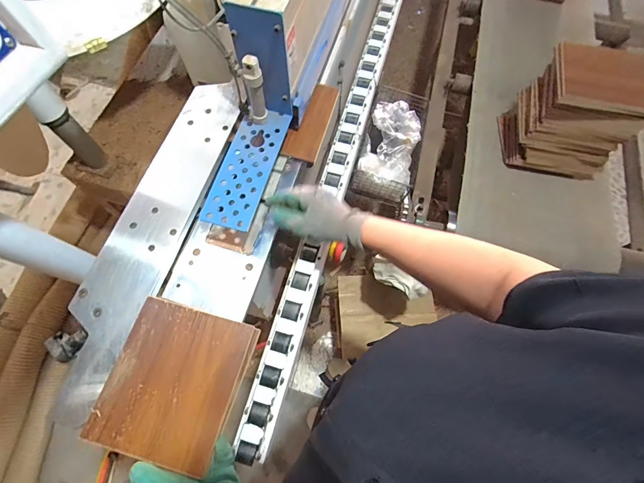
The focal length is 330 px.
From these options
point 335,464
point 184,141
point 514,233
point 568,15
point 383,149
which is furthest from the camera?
point 568,15

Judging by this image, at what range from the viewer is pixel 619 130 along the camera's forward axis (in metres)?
0.710

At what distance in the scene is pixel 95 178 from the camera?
3.087 ft

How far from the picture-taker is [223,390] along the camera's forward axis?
0.431m

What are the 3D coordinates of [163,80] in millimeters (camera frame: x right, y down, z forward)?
(-505, -515, 1042)

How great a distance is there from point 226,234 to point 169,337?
0.181 metres

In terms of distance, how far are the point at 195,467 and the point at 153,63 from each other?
3.791ft

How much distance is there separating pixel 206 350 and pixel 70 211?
1.284 m

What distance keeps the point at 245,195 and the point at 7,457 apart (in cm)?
153.9

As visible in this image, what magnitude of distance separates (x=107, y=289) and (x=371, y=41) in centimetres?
69.6

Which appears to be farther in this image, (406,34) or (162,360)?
(406,34)

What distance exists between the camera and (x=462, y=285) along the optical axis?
1.302 feet

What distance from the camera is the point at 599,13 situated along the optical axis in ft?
3.282

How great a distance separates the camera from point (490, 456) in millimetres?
179

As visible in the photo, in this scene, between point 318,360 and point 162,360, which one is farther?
point 318,360

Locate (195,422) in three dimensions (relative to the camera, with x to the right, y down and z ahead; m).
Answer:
(-0.161, 0.229, 0.415)

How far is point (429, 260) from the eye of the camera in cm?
40.5

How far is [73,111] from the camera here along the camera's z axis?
1.724 metres

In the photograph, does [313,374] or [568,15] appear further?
[313,374]

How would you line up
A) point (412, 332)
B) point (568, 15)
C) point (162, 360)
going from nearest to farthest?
1. point (412, 332)
2. point (162, 360)
3. point (568, 15)

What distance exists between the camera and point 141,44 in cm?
129.7

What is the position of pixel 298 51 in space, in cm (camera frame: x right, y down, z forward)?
(-3.5, -28.5, 48.9)

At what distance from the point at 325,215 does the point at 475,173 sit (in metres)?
0.566
